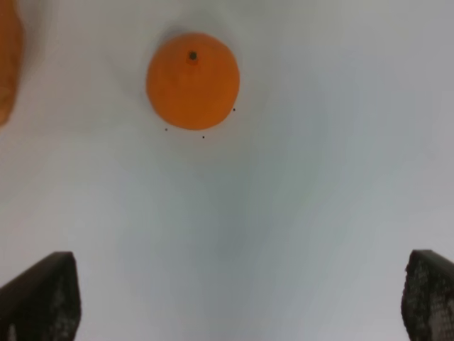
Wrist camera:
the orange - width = 8 cm
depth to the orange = 33 cm
